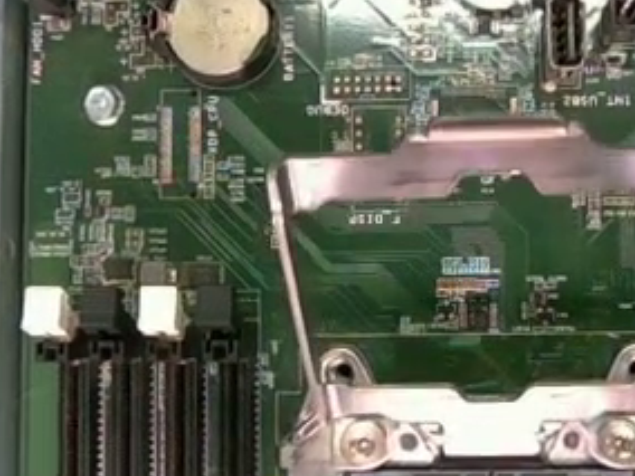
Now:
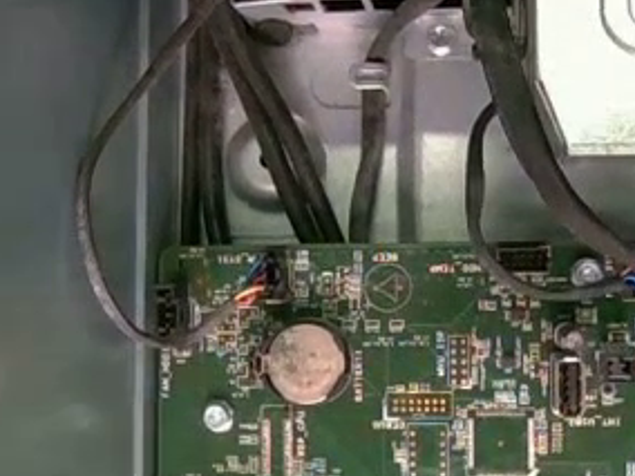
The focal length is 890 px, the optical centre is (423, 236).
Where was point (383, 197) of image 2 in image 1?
out of view
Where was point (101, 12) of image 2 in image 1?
out of view
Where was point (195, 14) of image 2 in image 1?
out of view
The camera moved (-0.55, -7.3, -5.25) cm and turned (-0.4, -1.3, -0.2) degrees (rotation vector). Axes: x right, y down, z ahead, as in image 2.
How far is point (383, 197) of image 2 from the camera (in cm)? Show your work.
Match in image 1: out of view, so can't triangulate
Depth: about 24.1 cm
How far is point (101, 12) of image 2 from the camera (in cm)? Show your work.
Match in image 1: out of view, so can't triangulate
Depth: about 20.1 cm
